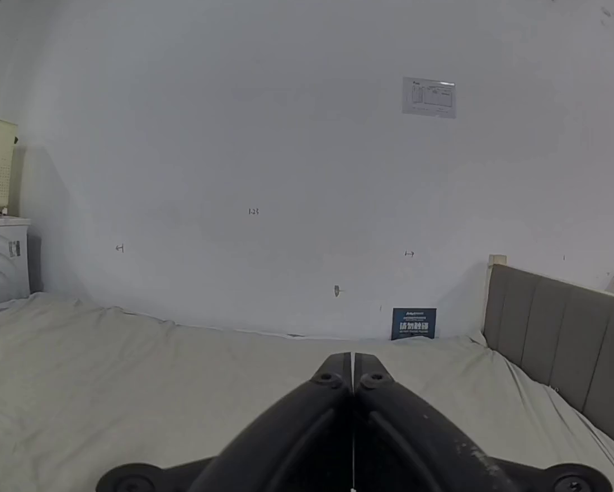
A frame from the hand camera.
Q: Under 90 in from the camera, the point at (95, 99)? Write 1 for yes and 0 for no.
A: 1
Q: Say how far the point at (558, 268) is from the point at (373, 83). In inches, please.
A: 45
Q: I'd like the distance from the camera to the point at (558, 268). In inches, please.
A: 43
